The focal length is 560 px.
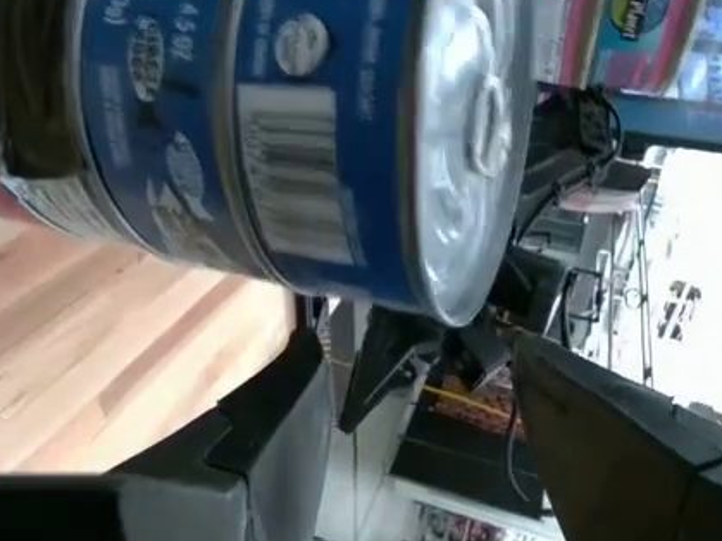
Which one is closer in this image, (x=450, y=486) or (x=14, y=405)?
(x=14, y=405)

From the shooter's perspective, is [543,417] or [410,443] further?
[410,443]

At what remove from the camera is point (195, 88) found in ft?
0.29

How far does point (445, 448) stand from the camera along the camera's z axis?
6.10 metres

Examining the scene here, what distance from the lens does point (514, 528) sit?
581.1 cm

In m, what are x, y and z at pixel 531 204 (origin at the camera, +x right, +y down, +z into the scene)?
(0.174, -0.068, 0.567)

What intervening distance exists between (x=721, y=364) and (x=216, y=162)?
464.9cm

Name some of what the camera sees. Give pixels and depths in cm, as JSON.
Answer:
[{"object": "canned seafood", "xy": [166, 123], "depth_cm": 9.3}]

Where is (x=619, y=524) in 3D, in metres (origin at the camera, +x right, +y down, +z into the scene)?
(0.033, 0.033, 0.071)

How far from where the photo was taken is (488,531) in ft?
19.42

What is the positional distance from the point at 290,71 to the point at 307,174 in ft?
0.05

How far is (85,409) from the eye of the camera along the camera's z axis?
49.8cm

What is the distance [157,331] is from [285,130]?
0.53 meters

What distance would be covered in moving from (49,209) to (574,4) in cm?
23.5

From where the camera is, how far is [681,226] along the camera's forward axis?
162.80 inches

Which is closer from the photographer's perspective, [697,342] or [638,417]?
[638,417]

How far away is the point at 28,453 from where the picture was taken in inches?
17.58

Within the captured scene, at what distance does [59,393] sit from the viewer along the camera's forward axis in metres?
0.46
